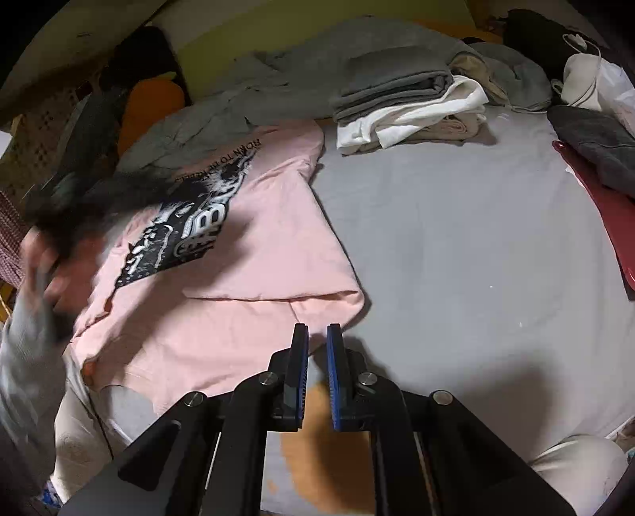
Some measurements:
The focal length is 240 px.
Comparing the grey blanket near [318, 68] with the pink T-shirt near [254, 254], the object at greater depth is the grey blanket.
Comparing the point at [149, 135] with the grey bed sheet near [457, 238], the object at greater depth is the point at [149, 135].
Comparing the point at [455, 151] with the point at [486, 236], the object at greater depth is the point at [455, 151].
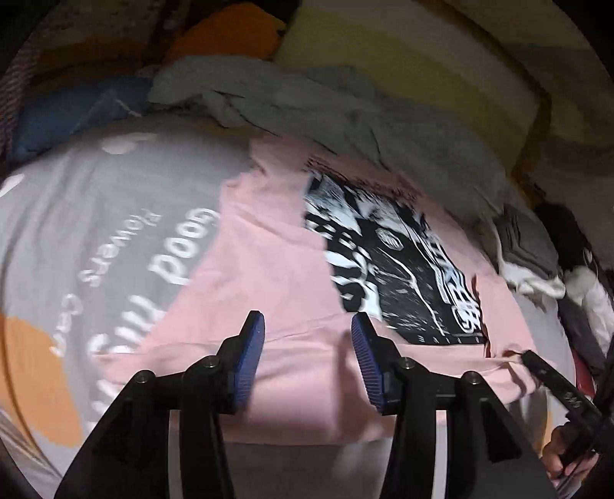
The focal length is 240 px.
Comparing the crumpled grey blanket near [307, 103] with the point at [142, 172], the object at greater depth is the crumpled grey blanket near [307, 103].
Comparing the pink T-shirt near [265, 268] with the point at [328, 352], the object at greater depth is the pink T-shirt near [265, 268].
Comparing the point at [315, 453] with the point at [222, 156], the object at greater depth is the point at [222, 156].
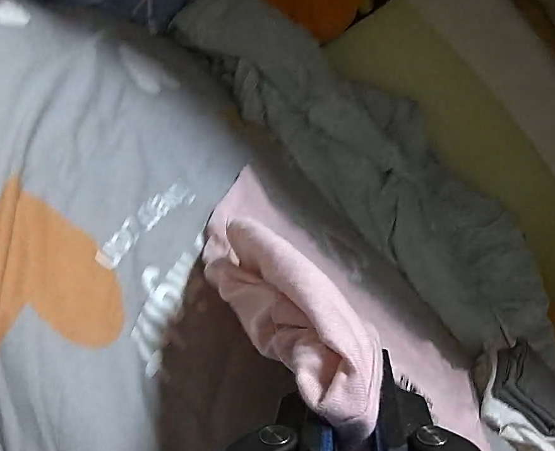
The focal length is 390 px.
Comparing the grey heart-print blanket near [33, 141] with the point at [236, 45], the object at greater depth is the point at [236, 45].
Comparing the point at [473, 29] with the point at [422, 341], the object at greater depth is the point at [473, 29].
Comparing the point at [341, 424] with the point at [129, 252], the object at greater depth is the point at [129, 252].
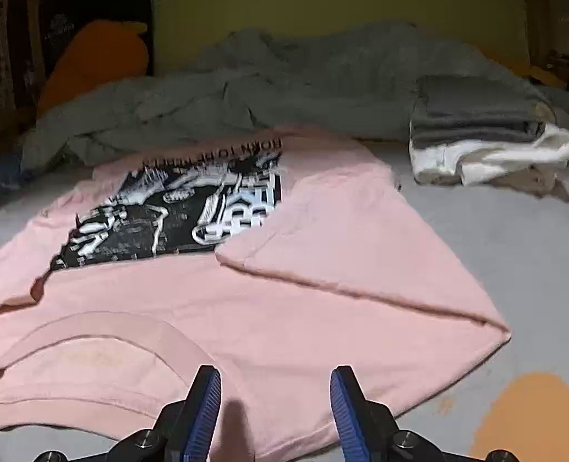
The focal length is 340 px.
Comparing the pink T-shirt near [277, 313] with the point at [164, 380], the object at greater depth is the pink T-shirt near [277, 313].
Comparing the point at [383, 326] with the point at [282, 264], the object at greater depth is the point at [282, 264].
Comparing the point at [493, 384] with the point at [148, 275], the object at greater depth is the point at [148, 275].
